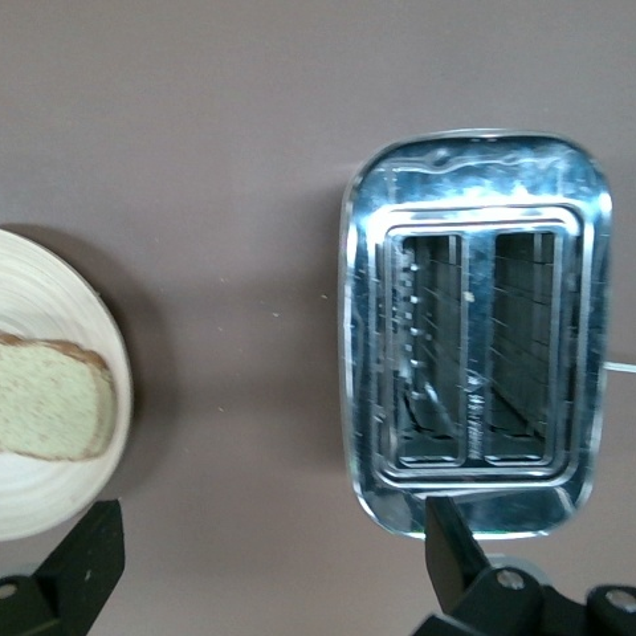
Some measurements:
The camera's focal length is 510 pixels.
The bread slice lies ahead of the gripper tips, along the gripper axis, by 31.4 cm.
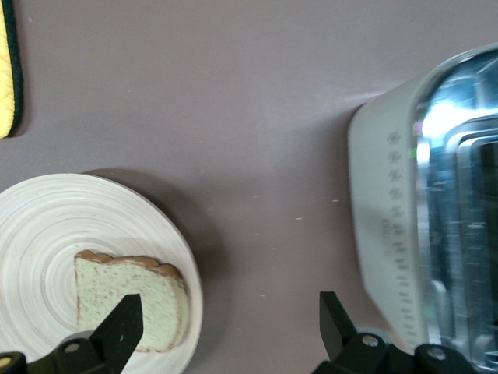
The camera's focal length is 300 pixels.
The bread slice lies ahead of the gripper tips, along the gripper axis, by 19.0 cm.
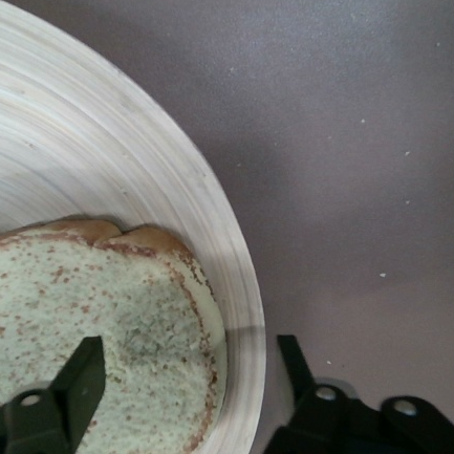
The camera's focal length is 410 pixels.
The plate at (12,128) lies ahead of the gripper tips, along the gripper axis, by 0.7 cm.
